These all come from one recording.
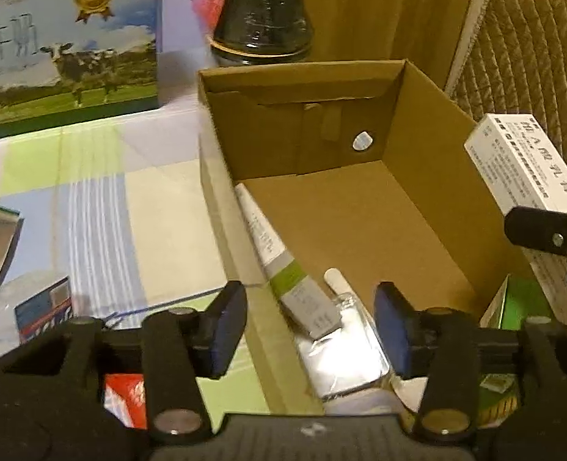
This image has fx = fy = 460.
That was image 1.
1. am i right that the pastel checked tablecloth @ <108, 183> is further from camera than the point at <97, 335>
yes
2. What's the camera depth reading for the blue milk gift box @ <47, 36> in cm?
42.1
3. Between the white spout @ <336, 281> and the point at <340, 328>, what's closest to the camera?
point at <340, 328>
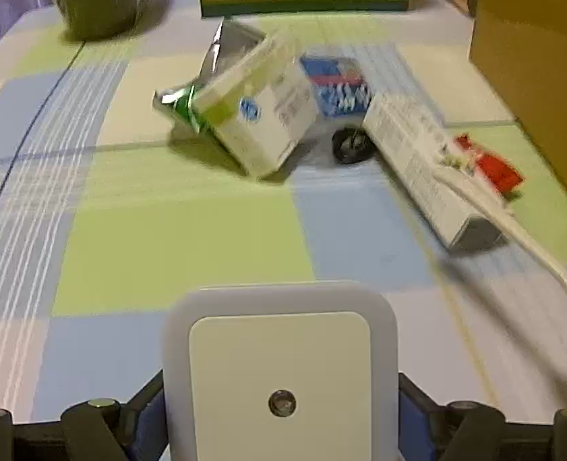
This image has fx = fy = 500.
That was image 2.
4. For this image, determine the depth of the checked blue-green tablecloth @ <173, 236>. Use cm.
30.2
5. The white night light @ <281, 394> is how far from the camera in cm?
12.4
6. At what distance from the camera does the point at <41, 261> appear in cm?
28.5
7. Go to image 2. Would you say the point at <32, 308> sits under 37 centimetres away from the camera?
yes
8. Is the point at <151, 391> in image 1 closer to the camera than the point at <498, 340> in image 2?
yes
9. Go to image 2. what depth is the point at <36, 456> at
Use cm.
8.3
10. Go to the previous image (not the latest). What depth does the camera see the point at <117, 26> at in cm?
44.9
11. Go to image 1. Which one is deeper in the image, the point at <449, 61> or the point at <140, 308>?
point at <449, 61>
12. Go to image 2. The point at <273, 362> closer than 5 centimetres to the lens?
no
